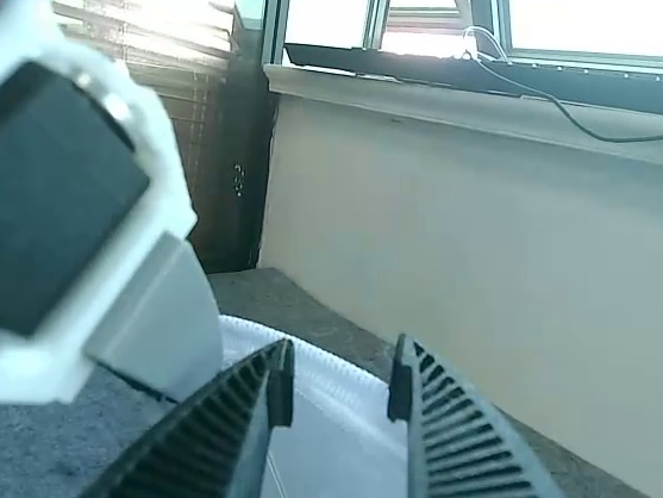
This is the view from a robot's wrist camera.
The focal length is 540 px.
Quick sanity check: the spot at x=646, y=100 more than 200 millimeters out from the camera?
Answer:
Yes.
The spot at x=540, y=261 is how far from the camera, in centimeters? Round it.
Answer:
45 centimeters.
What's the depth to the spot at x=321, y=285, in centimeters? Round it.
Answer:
65 centimeters.
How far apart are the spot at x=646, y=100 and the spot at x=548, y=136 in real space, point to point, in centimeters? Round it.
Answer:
8 centimeters.
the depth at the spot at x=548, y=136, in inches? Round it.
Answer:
17 inches.
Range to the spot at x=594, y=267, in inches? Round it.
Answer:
17 inches.
